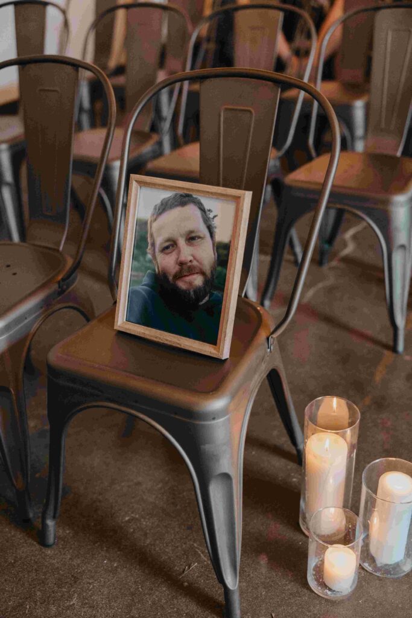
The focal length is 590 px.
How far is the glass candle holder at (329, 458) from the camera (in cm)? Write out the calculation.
Edge pixels: (315, 398), (308, 536)
Actual span ≈ 25.5 cm
Span in pixels = √((315 - 308)² + (536 - 398)²) = 138 px
Distance from the camera = focal length × actual span / span in pixels = 590 × 25.5 / 138 = 109.0 cm
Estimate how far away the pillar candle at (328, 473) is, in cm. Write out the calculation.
Edge pixels: (308, 438), (308, 526)
Actual span ≈ 16.0 cm
Span in pixels = 526 - 438 = 88 px
Distance from the camera = focal length × actual span / span in pixels = 590 × 16.0 / 88 = 107.3 cm
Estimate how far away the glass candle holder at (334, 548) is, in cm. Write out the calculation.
Edge pixels: (337, 507), (330, 599)
Actual span ≈ 16.2 cm
Span in pixels = √((337 - 330)² + (599 - 507)²) = 92 px
Distance from the camera = focal length × actual span / span in pixels = 590 × 16.2 / 92 = 103.9 cm
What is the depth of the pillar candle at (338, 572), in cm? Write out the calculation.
Edge pixels: (339, 544), (339, 592)
Actual span ≈ 8.2 cm
Span in pixels = 592 - 544 = 48 px
Distance from the camera = focal length × actual span / span in pixels = 590 × 8.2 / 48 = 100.8 cm
